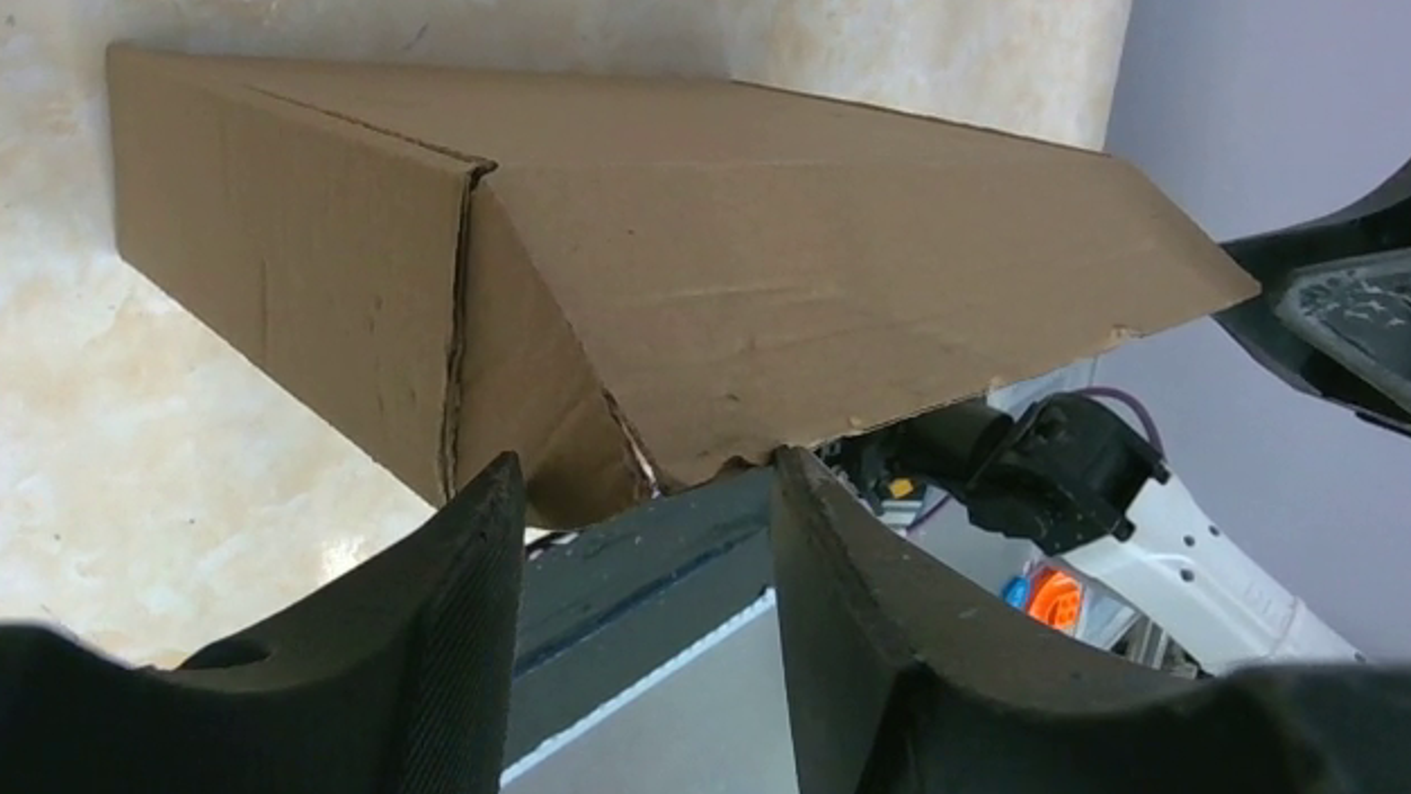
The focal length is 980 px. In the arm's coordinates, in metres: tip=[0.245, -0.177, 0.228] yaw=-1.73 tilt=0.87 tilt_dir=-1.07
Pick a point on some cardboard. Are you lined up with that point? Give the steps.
Cardboard: at (634, 278)
Where the gripper would land if it went straight down: (168, 215)
Gap right in the image ≈ 0.008 m
Gap up in the image ≈ 0.027 m (as if seen from straight overhead; perspective puts the point's pixel below the landing spot)
Image right, in the arm's axes = (cos(yaw), sin(yaw)) = (cos(-1.73), sin(-1.73)) = (-0.159, -0.987)
Image up, in the arm's axes = (-sin(yaw), cos(yaw)) = (0.987, -0.159)
Move = gap right × image right + gap up × image up = 0.008 × (-0.159, -0.987) + 0.027 × (0.987, -0.159) = (0.025, -0.012) m
New position = tip + move = (0.245, -0.177) + (0.025, -0.012) = (0.270, -0.189) m
Distance to move = √(0.025² + (-0.012)²) = 0.028 m
Lined up (within 0.02 m)? 0.028 ≥ 0.02, so no
